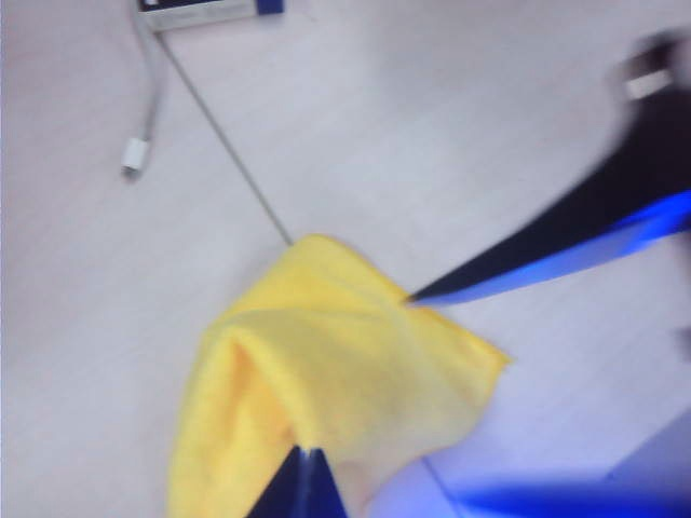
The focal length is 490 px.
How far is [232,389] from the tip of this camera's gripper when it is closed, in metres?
0.155

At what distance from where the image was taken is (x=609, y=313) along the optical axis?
13.17 inches

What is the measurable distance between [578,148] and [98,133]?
0.334 m

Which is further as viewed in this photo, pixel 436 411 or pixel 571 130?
pixel 571 130

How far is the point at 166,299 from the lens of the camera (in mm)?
313

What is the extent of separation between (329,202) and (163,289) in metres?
0.122

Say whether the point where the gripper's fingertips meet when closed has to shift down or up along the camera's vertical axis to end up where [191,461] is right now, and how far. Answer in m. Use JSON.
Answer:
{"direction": "down", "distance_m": 0.064}

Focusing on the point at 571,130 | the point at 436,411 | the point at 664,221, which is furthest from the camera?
the point at 571,130

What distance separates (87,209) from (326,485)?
11.77 inches

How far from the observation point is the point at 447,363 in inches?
12.00

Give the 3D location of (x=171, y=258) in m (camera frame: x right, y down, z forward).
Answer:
(-0.119, -0.001, 0.319)

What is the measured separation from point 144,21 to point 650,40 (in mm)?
378

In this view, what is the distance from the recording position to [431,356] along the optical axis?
0.302 metres

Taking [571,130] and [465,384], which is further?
[571,130]

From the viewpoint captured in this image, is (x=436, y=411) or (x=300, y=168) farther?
(x=300, y=168)

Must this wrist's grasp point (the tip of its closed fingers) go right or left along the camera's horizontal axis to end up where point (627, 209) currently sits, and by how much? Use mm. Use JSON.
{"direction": "right", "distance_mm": 78}

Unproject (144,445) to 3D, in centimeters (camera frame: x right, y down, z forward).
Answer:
(-12.7, 11.1, 29.7)

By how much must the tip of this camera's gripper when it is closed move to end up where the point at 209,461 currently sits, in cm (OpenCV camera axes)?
(-6.5, 6.5, 15.6)

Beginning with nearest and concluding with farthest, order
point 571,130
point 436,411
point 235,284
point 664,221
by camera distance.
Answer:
point 664,221, point 436,411, point 235,284, point 571,130

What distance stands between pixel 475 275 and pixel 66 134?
0.309 meters

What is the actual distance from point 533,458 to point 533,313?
9.2 cm

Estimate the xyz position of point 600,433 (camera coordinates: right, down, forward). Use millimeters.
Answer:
(159, 112, 319)

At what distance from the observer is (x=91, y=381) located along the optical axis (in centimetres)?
30.1

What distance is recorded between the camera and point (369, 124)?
0.347 m

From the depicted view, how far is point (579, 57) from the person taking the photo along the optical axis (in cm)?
37.1

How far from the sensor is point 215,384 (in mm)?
235

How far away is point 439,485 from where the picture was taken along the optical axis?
30.6 centimetres
